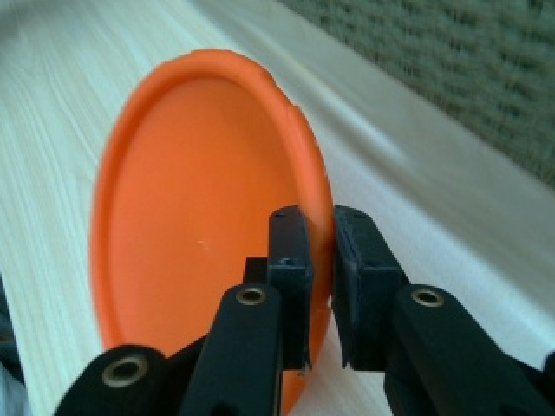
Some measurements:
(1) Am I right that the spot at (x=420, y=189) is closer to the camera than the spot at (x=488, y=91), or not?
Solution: No.
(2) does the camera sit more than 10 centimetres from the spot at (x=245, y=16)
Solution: Yes.
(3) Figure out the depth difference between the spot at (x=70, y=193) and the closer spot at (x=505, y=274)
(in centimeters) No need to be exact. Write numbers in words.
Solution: Ten centimetres.
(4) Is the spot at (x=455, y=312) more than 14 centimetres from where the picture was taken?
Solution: No.
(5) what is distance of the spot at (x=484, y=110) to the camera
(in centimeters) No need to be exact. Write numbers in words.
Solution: Sixteen centimetres.
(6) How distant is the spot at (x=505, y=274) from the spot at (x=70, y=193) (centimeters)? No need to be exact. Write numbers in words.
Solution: Twenty-five centimetres.
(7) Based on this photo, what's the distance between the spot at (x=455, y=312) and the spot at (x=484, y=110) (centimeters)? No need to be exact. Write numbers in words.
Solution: Twelve centimetres.
